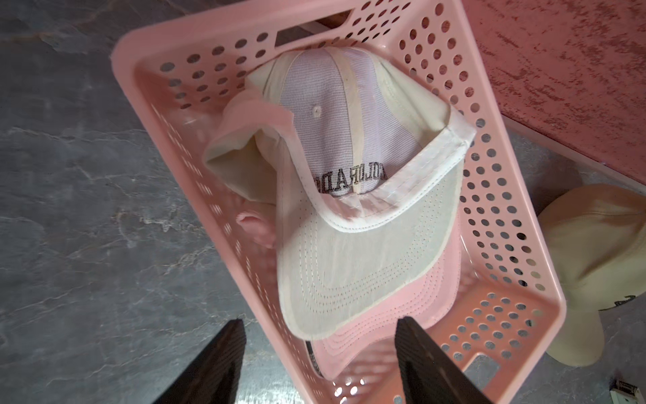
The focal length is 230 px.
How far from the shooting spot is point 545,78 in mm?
283

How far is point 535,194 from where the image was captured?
356 millimetres

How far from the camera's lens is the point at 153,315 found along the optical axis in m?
0.18

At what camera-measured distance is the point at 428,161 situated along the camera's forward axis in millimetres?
202

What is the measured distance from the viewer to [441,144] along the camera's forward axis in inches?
7.89

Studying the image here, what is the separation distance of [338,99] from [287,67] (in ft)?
0.14

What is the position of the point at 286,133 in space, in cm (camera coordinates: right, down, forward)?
(-1.6, -2.9, 10.3)

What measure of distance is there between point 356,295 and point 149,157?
0.20 m

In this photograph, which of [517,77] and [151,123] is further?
[517,77]

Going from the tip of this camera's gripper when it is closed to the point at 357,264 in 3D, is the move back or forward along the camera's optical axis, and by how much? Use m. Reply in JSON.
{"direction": "forward", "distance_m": 0.087}

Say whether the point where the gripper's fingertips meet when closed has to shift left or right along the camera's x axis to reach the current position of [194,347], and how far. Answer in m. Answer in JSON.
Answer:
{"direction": "left", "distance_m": 0.104}

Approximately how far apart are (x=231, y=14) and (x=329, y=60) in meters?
0.07

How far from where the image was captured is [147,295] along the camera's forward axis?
0.580 feet

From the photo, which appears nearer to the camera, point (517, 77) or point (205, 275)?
point (205, 275)

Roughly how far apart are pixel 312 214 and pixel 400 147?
12.1 cm

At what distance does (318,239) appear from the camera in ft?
0.47

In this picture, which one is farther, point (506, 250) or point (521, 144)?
point (521, 144)

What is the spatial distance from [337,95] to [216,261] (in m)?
0.16

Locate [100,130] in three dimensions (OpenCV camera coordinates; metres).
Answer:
(-0.165, -0.049, 0.170)

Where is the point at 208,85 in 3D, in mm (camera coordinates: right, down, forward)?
(-80, -77, 161)

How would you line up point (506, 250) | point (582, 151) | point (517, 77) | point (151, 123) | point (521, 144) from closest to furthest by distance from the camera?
point (151, 123) → point (506, 250) → point (517, 77) → point (521, 144) → point (582, 151)

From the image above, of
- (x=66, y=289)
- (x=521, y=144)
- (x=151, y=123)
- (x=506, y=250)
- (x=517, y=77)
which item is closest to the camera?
(x=151, y=123)

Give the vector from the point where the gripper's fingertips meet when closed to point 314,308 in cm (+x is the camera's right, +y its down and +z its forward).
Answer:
(-0.4, 1.7, 5.6)

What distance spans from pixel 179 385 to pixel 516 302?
12.92 inches

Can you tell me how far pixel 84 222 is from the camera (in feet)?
0.54

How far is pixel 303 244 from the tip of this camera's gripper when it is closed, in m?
0.04

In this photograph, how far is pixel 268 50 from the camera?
0.16 metres
